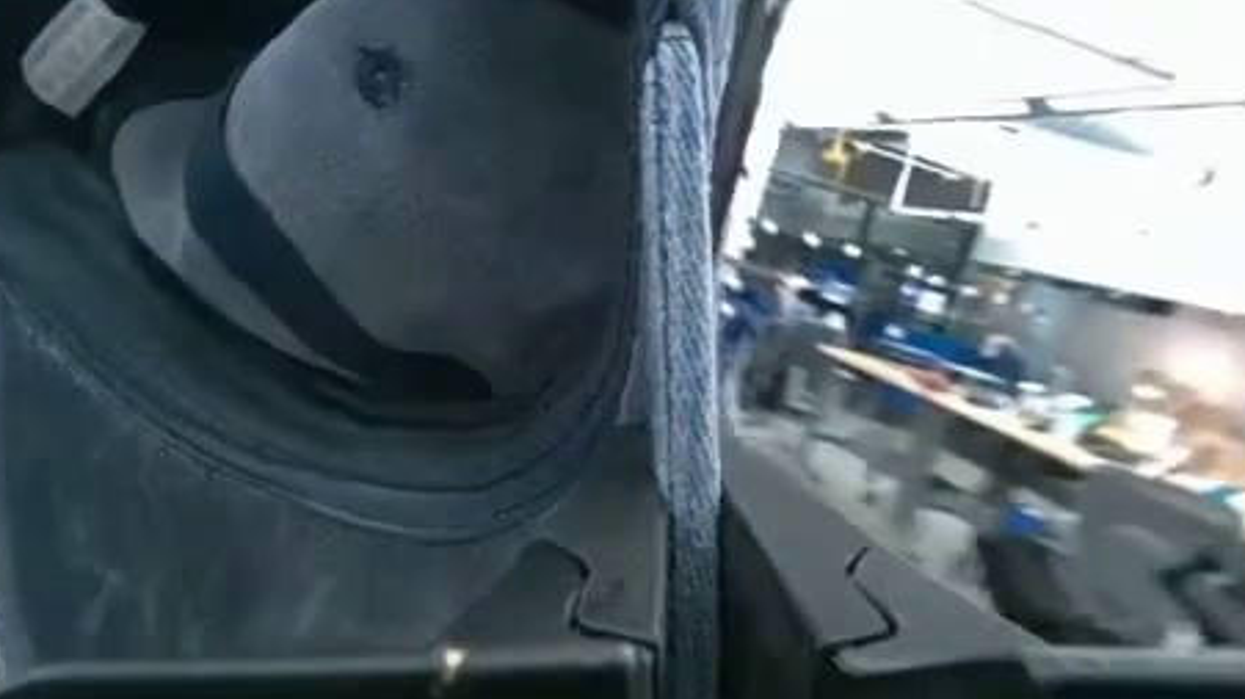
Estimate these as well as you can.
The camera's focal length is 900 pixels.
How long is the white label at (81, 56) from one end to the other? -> 2.4 centimeters.
